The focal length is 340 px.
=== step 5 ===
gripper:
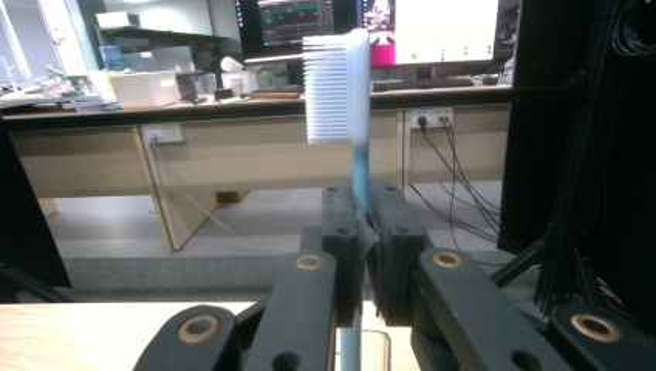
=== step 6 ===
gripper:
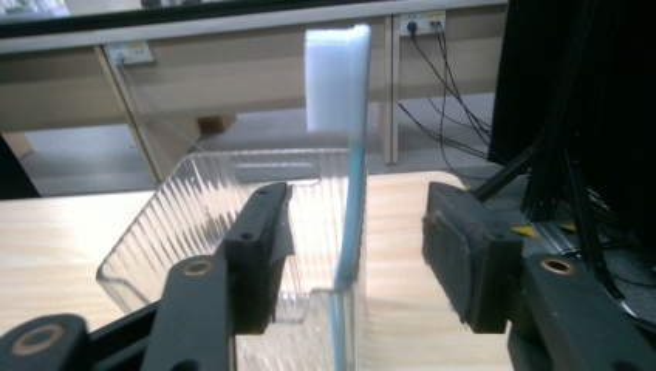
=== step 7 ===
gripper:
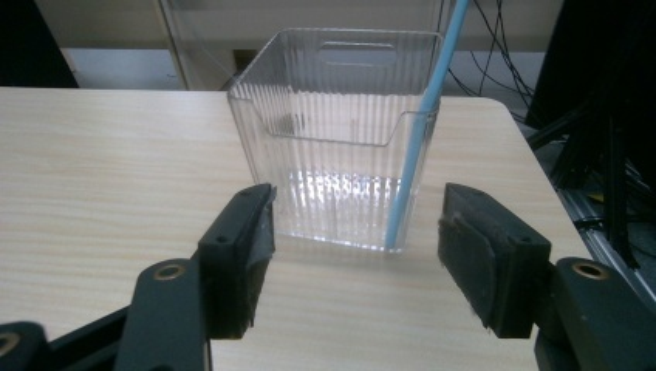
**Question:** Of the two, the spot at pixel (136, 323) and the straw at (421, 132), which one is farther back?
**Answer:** the straw at (421, 132)

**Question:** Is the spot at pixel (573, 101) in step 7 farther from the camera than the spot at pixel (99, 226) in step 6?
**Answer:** yes

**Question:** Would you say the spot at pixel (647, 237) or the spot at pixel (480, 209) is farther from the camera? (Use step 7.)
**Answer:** the spot at pixel (647, 237)

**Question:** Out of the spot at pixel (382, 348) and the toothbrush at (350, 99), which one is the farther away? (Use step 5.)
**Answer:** the spot at pixel (382, 348)

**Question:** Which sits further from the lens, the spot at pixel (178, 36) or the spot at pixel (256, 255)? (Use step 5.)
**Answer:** the spot at pixel (178, 36)

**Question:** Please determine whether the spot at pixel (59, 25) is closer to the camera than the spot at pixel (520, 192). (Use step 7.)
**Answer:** no

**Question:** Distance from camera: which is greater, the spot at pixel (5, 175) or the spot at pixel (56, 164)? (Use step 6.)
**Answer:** the spot at pixel (56, 164)

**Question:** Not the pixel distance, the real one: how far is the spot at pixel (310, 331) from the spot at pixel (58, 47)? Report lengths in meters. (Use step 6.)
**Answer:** 1.66 metres

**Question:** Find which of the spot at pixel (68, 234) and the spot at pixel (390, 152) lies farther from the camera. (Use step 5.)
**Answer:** the spot at pixel (68, 234)

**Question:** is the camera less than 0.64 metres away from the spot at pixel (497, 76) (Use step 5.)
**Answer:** no

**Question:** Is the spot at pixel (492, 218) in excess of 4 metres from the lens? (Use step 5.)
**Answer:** no

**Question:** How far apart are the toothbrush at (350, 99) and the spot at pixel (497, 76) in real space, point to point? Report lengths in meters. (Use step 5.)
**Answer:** 1.61 metres

